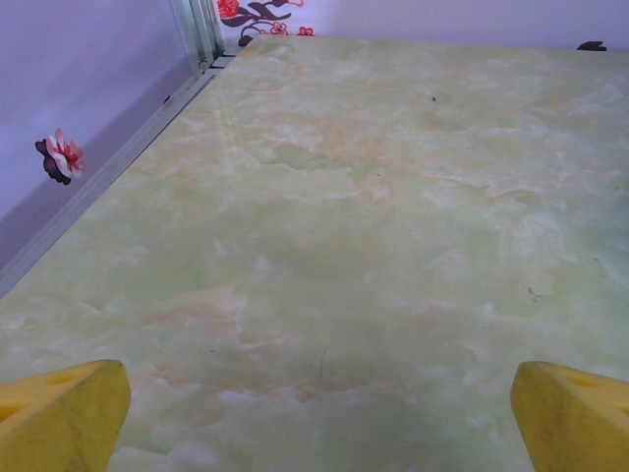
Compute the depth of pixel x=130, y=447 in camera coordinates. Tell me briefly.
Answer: I'd estimate 15.3 cm.
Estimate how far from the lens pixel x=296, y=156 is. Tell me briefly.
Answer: It's roughly 27.6 cm from the lens.
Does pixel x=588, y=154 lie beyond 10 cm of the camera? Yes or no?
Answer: yes
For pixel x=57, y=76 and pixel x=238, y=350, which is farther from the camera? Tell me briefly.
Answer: That's pixel x=57, y=76.
